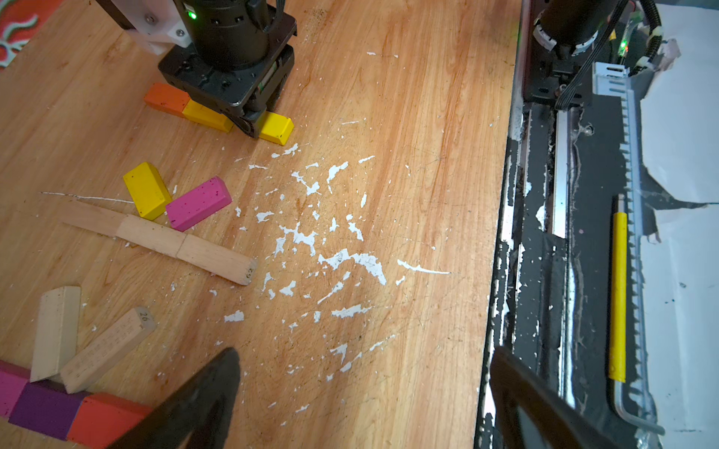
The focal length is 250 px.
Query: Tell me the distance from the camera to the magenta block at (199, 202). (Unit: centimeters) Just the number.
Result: 26.6
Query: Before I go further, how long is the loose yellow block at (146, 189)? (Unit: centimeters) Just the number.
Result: 6.3
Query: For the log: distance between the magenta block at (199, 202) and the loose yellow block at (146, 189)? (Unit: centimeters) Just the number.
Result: 6.6
